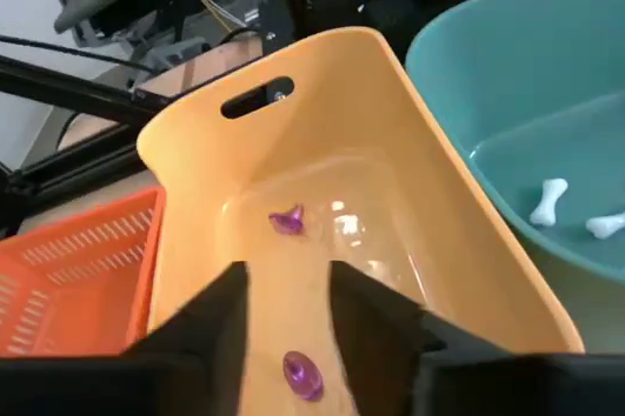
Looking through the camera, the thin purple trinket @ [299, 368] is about 17.7cm away.
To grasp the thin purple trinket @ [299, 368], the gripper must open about 1.5cm.
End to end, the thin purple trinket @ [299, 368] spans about 2.4cm.
